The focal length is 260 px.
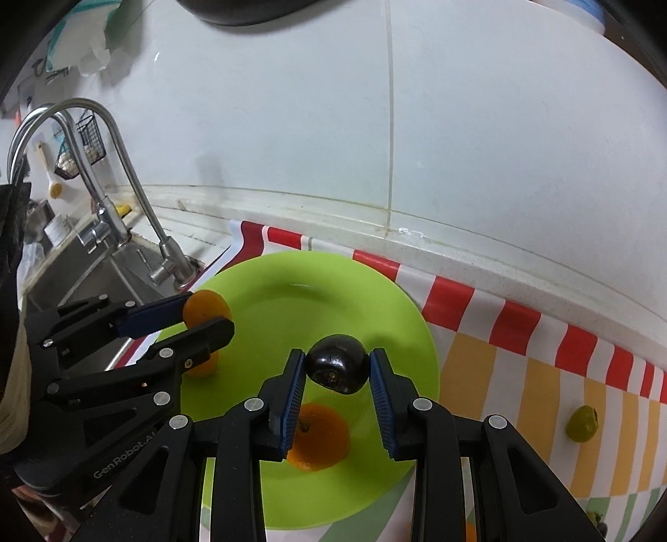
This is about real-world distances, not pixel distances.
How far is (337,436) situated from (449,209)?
0.168 meters

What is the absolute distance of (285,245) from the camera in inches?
9.91

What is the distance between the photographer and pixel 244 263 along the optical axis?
23.0cm

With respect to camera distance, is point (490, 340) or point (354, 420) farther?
point (490, 340)

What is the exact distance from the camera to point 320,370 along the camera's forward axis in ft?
0.361

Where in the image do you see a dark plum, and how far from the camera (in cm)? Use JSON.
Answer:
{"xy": [337, 363], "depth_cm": 10.8}

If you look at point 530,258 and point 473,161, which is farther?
point 530,258

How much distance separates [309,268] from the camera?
0.223 m

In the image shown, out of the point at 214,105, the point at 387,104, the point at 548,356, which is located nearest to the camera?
the point at 387,104

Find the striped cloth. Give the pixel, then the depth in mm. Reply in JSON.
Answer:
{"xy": [521, 375], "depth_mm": 154}

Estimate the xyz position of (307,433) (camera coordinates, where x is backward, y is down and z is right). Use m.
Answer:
(-0.113, 0.073, -0.015)

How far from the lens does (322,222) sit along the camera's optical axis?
22.7 cm

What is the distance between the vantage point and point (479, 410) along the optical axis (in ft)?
0.469

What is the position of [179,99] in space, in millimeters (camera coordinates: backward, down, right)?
(-193, -215, -182)

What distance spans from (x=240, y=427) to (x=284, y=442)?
0.047 ft

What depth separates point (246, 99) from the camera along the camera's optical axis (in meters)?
0.172

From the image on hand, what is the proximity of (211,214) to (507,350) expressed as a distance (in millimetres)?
357

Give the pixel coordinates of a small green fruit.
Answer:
(581, 423)

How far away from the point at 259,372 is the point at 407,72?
0.227m

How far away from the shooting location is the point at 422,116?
133 mm

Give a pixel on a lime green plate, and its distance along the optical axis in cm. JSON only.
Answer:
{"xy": [267, 291], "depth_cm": 21.9}
